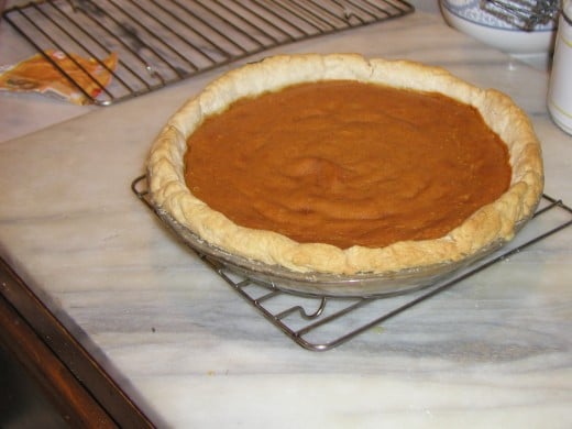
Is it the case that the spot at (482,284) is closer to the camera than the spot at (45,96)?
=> yes
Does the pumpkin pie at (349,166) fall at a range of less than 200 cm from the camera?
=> yes
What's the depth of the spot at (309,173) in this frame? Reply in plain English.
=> Roughly 73.1 cm.
